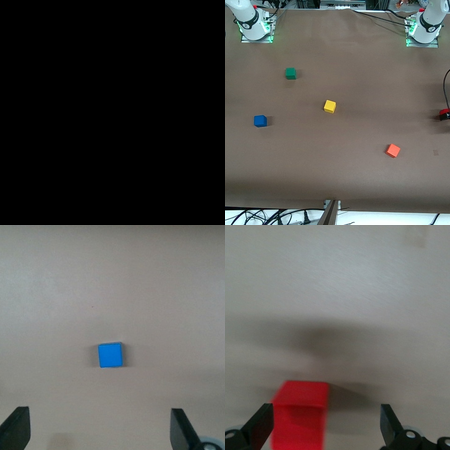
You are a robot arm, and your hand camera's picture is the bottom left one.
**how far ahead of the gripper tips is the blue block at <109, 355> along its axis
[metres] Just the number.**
0.358

